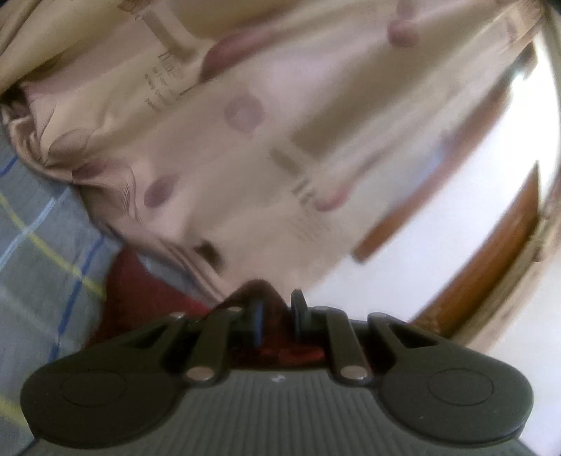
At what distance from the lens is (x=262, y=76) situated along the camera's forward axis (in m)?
0.427

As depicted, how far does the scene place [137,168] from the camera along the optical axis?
438 millimetres

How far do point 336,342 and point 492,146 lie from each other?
3.609ft

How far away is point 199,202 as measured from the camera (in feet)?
1.623

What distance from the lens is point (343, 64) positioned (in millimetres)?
444

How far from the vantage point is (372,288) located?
2.726 ft

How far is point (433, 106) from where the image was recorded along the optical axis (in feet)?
1.765

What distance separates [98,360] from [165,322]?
0.101 ft

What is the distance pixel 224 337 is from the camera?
0.076m

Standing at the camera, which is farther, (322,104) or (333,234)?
(333,234)

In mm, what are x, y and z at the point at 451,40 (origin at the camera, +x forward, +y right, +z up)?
(454, 474, 533)

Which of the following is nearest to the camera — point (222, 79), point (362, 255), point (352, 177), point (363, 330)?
point (363, 330)

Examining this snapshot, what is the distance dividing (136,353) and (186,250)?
477mm

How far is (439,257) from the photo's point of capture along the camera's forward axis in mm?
863

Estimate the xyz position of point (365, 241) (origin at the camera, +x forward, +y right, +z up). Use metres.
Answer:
(0.730, 0.247, -0.023)

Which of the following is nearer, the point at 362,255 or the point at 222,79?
the point at 222,79

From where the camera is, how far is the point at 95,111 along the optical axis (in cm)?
32.8

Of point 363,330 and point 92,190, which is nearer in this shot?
point 363,330

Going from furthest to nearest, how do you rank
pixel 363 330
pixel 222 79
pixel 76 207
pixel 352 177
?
1. pixel 352 177
2. pixel 222 79
3. pixel 76 207
4. pixel 363 330

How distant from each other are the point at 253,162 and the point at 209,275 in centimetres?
25.4

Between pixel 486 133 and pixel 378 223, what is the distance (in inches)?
22.05

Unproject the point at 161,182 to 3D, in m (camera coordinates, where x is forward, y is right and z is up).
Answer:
(0.466, -0.228, 0.098)

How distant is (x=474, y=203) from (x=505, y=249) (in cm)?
55.4
